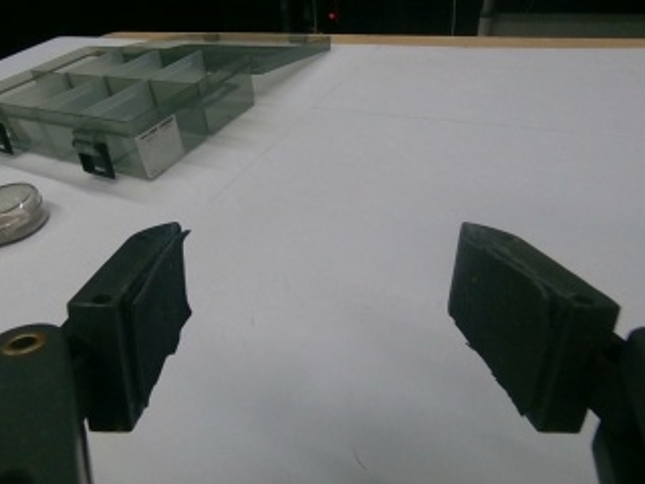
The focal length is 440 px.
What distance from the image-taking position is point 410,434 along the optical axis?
13.9cm

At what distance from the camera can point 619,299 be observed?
17.6cm

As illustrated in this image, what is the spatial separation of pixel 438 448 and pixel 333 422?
3.3 cm

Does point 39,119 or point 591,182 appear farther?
point 39,119

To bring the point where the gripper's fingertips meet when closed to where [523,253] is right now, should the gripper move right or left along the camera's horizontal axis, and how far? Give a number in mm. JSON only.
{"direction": "right", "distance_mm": 39}

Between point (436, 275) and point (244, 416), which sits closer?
point (244, 416)

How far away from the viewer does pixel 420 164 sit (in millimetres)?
262

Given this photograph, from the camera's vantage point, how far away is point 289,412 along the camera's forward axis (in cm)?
14.7

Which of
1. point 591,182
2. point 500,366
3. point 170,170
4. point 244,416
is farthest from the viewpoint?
point 170,170

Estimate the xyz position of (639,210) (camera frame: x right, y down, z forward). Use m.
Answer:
(0.146, -0.014, 0.215)

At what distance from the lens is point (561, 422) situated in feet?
0.255

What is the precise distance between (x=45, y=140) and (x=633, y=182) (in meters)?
0.362

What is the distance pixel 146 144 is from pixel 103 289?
215mm

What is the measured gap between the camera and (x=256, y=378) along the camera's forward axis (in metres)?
0.158

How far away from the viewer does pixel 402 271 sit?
0.195m

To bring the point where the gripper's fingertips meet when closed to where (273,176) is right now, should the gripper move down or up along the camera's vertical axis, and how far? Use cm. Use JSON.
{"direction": "up", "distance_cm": 4.6}

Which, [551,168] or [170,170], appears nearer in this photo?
[551,168]

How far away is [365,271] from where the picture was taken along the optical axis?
0.196 meters

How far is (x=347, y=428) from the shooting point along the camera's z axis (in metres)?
0.142

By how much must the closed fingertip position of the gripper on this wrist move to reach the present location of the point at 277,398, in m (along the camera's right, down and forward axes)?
(-0.015, 0.048, 0.038)

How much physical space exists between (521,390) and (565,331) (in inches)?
0.65

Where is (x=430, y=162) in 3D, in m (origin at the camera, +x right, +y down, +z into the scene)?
(0.062, -0.046, 0.262)

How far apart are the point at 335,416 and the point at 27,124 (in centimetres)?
29.8

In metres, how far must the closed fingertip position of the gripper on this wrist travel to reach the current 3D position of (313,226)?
0.112

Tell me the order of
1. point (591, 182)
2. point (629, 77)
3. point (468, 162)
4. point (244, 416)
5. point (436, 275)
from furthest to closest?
1. point (629, 77)
2. point (468, 162)
3. point (591, 182)
4. point (436, 275)
5. point (244, 416)

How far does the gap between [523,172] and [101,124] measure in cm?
24.2

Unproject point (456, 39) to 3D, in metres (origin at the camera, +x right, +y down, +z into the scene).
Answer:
(0.131, -0.200, 0.443)
